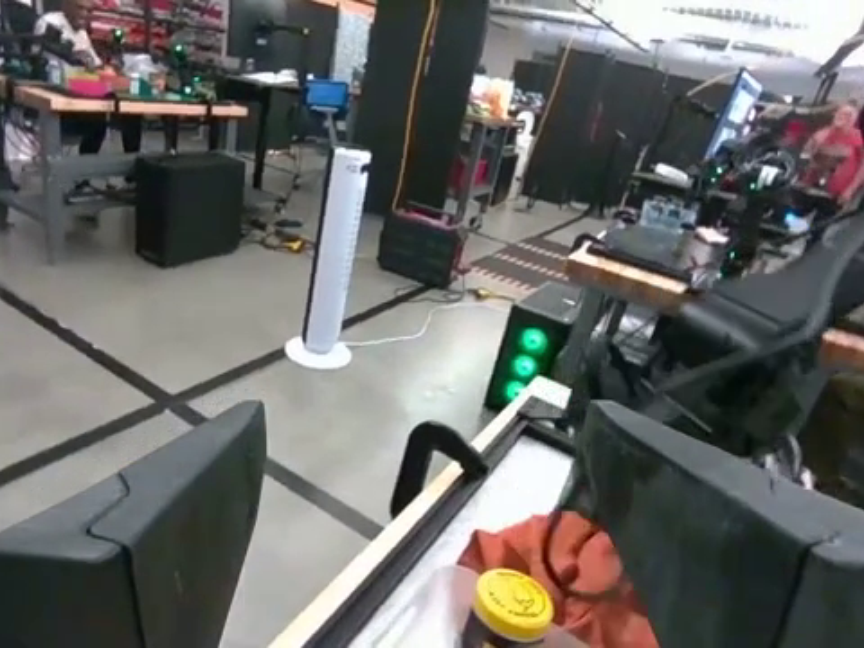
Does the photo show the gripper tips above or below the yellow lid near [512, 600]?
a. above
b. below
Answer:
a
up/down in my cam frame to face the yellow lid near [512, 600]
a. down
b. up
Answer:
a
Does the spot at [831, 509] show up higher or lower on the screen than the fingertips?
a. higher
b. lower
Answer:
b
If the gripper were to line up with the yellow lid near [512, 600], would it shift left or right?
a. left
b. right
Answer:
b
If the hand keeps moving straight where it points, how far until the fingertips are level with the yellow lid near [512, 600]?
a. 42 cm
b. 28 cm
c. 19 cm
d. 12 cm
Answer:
c
